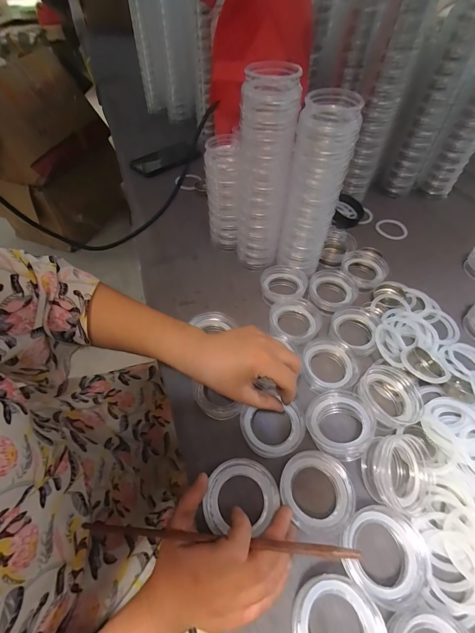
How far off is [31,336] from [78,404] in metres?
0.211

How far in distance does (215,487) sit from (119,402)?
276 mm

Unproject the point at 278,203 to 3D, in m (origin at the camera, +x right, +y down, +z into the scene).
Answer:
(0.057, -0.157, 0.410)

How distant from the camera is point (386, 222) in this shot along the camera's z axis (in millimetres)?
583

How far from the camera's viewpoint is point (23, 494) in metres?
0.234

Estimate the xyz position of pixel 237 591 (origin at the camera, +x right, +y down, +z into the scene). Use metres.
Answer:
(0.000, 0.208, 0.224)

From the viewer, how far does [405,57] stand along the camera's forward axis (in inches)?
17.66

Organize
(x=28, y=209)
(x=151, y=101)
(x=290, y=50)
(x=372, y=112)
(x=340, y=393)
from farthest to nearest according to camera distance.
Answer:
(x=28, y=209) > (x=151, y=101) > (x=372, y=112) > (x=290, y=50) > (x=340, y=393)

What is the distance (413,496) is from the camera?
28.4 centimetres

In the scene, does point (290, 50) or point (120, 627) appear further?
point (290, 50)

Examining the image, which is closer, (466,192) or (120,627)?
(120,627)

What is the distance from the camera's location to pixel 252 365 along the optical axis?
0.271 meters

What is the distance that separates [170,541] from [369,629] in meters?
0.168

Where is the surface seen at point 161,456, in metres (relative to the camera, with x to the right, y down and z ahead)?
(-0.135, 0.248, 0.523)

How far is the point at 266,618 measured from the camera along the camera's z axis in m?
0.248

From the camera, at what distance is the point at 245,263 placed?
0.493 metres

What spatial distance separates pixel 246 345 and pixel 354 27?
1.873 ft

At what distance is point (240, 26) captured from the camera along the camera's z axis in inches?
15.25

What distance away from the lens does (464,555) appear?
0.867 feet

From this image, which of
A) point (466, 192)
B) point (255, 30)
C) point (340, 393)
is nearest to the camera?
point (340, 393)

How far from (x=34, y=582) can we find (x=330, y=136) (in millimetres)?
477

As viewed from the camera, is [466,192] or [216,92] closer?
[216,92]

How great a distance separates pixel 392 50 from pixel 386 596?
2.189 feet
